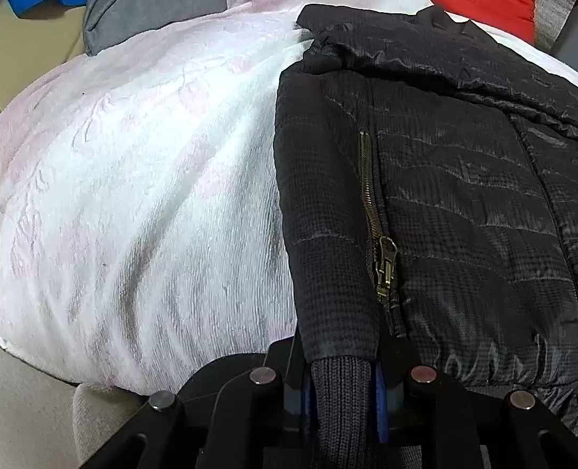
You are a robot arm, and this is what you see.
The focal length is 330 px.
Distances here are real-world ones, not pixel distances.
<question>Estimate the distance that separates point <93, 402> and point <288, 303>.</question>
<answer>15.6 centimetres.</answer>
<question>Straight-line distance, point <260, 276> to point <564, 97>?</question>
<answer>43.5 centimetres.</answer>
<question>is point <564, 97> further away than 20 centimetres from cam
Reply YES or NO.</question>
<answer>YES.</answer>
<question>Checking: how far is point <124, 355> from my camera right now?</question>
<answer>17.5 centimetres.</answer>
